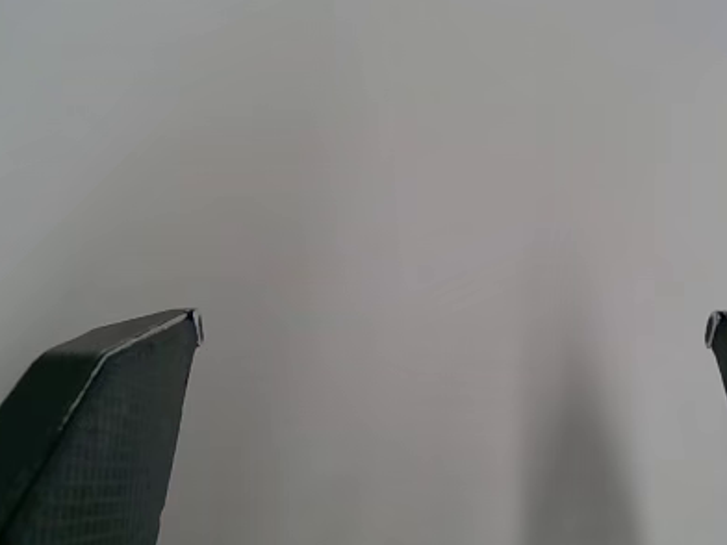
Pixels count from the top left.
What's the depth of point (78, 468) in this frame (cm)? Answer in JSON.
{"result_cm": 7}
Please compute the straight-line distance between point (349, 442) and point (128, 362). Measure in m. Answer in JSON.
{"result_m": 0.05}
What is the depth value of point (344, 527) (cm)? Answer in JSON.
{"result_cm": 11}
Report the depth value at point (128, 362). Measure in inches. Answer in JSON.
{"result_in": 3}
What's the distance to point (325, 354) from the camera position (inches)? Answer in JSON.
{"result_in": 5}
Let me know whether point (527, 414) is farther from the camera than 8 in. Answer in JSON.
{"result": false}
